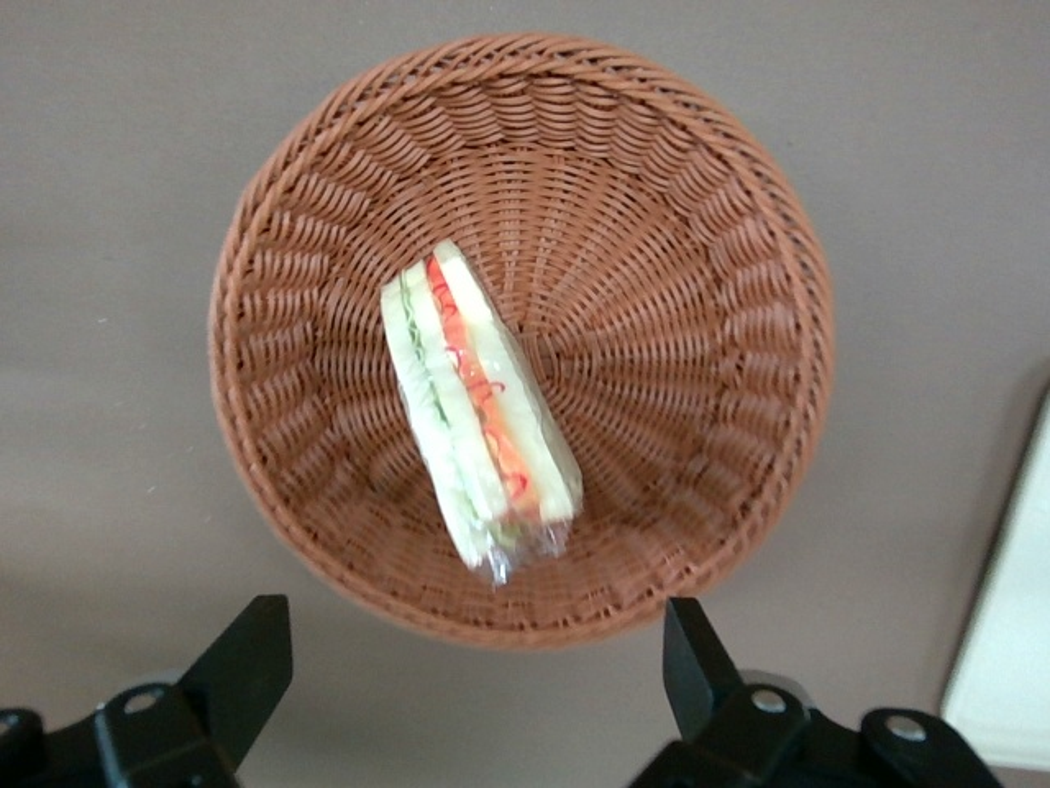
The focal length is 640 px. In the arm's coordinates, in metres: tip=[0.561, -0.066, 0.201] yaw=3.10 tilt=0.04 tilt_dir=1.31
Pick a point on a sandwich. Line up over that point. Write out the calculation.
Sandwich: at (478, 411)
Where the gripper would land: (498, 495)
Offset right in the picture ≈ -0.009 m
Offset up in the picture ≈ 0.027 m
Picture right, in the arm's axes = (cos(yaw), sin(yaw)) = (cos(3.10), sin(3.10)) = (-0.999, 0.042)
Picture up, in the arm's axes = (-sin(yaw), cos(yaw)) = (-0.042, -0.999)
Move = offset right × picture right + offset up × picture up = -0.009 × (-0.999, 0.042) + 0.027 × (-0.042, -0.999) = (0.008, -0.027) m
Goal = tip + move = (0.561, -0.066) + (0.008, -0.027) = (0.569, -0.093) m
Distance to move = √(0.008² + (-0.027)²) = 0.028 m
Lined up before the move (within 0.02 m)? 0.028 ≥ 0.02, so no
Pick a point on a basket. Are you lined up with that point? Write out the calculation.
Basket: at (689, 247)
Where the gripper would land: (498, 495)
Offset right in the picture ≈ 0.096 m
Offset up in the picture ≈ 0.094 m
Picture right, in the arm's axes = (cos(yaw), sin(yaw)) = (cos(3.10), sin(3.10)) = (-0.999, 0.042)
Picture up, in the arm's axes = (-sin(yaw), cos(yaw)) = (-0.042, -0.999)
Move = offset right × picture right + offset up × picture up = 0.096 × (-0.999, 0.042) + 0.094 × (-0.042, -0.999) = (-0.100, -0.090) m
Goal = tip + move = (0.561, -0.066) + (-0.100, -0.090) = (0.461, -0.156) m
Distance to move = √((-0.100)² + (-0.090)²) = 0.135 m
Lined up (within 0.02 m)? 0.135 ≥ 0.02, so no
